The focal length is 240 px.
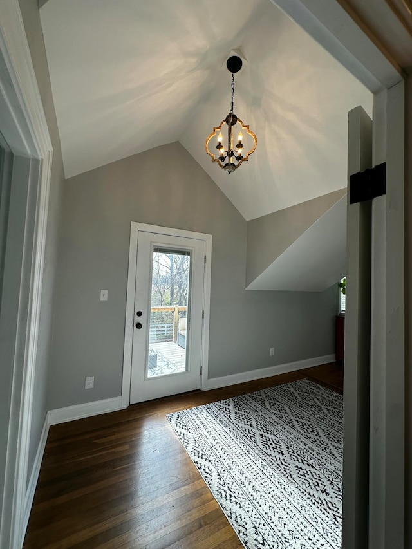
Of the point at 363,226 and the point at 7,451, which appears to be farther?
the point at 7,451

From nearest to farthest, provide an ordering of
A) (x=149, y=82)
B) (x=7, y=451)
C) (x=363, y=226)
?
1. (x=363, y=226)
2. (x=7, y=451)
3. (x=149, y=82)

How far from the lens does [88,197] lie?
91.1 inches

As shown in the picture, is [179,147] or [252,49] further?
[179,147]

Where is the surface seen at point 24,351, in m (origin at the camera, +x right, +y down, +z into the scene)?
(-0.75, 0.31, 0.98)

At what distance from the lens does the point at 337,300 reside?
4.33 meters

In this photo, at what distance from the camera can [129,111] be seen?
5.68 feet

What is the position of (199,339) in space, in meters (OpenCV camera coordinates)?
(-0.08, 0.80, 2.92)

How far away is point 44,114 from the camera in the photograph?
1017 mm

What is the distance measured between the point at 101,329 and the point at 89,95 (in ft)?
6.27

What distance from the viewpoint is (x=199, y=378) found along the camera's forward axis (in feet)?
9.61

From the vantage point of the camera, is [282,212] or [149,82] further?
[282,212]

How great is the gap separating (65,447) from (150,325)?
121 centimetres

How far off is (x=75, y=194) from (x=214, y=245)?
160 centimetres

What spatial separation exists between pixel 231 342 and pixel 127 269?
5.37 feet

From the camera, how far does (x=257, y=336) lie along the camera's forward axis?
3.39 m

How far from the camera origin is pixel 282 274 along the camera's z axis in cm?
312

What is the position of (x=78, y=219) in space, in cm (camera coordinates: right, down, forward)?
(-122, -53, 227)

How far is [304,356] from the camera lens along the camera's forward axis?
153 inches

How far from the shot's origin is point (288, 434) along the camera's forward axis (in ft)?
6.88

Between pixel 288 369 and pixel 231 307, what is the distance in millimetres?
1484

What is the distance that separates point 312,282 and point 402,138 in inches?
132

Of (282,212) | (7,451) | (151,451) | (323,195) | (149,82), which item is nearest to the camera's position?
(7,451)
